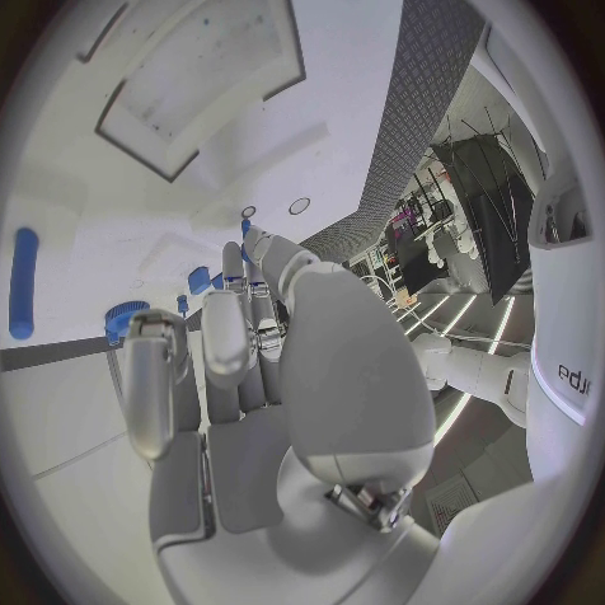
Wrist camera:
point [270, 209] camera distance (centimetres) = 13.9
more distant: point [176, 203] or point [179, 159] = point [176, 203]
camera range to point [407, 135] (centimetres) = 12.0
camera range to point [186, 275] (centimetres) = 15.6
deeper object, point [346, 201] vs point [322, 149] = point [346, 201]
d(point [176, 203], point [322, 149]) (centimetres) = 10.5
